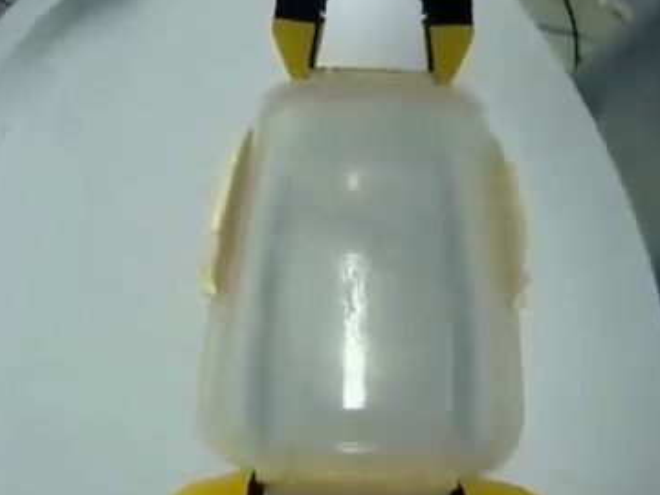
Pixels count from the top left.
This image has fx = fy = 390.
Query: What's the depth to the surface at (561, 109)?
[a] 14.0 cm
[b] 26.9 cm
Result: b
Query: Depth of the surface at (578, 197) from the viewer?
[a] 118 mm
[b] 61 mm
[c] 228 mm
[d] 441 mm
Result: c
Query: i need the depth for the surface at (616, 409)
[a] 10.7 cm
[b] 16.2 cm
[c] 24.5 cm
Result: b
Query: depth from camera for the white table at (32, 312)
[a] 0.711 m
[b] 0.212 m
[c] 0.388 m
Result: b
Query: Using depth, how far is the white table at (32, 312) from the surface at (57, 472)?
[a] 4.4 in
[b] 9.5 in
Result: a
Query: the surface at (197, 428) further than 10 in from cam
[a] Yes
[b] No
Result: b
